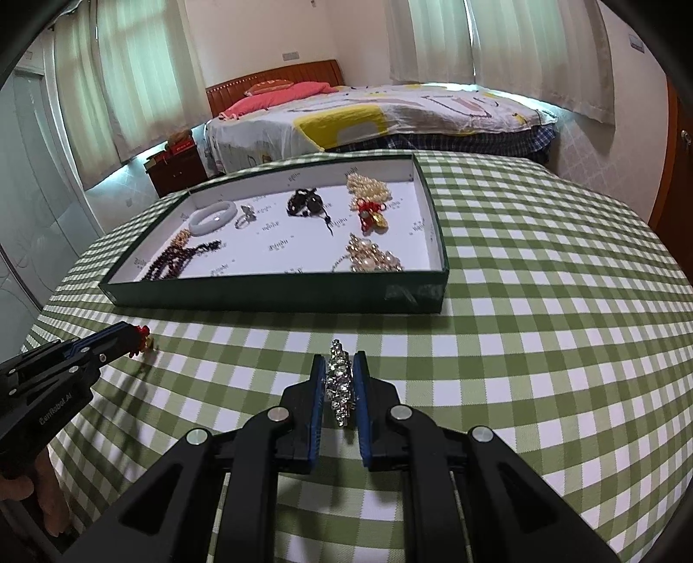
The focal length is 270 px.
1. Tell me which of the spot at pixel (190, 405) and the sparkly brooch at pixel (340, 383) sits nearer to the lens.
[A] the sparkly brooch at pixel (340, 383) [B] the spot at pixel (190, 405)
A
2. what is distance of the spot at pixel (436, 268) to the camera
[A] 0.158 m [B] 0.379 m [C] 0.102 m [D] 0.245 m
A
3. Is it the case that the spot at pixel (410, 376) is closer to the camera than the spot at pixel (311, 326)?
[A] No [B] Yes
B
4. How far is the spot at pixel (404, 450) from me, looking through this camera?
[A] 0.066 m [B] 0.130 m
A
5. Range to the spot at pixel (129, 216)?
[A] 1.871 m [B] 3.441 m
A
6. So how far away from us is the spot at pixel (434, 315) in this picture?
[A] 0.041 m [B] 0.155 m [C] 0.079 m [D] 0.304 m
B
